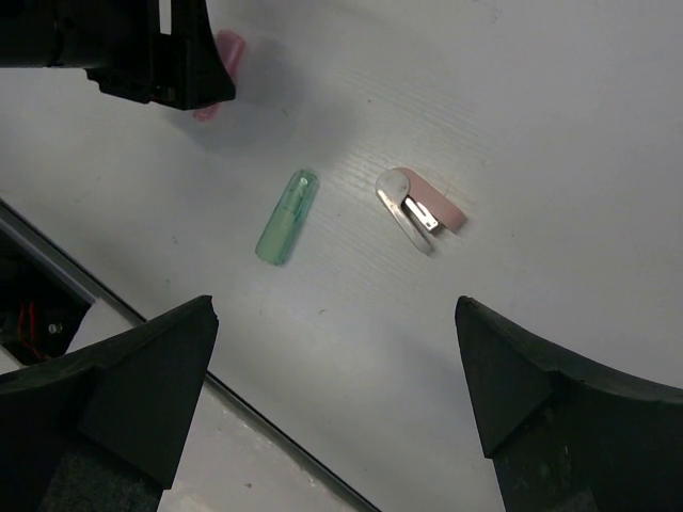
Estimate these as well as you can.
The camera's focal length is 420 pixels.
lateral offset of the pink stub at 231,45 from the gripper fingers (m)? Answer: left 0.105 m
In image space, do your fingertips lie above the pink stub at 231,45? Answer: no
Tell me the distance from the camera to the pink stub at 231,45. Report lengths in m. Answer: around 0.376 m
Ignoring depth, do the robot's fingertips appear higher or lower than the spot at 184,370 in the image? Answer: higher
